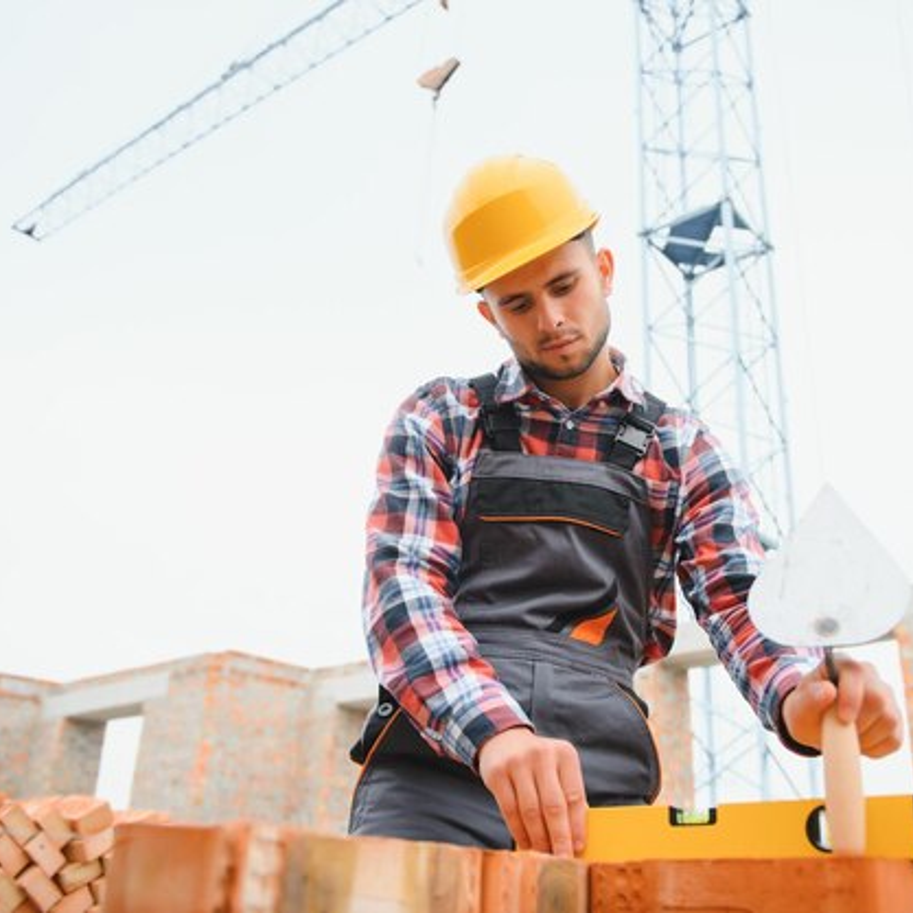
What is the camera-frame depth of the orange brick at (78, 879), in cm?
229.1
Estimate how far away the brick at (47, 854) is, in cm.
221.1
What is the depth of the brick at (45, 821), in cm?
232.6
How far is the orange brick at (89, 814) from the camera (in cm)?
252.0
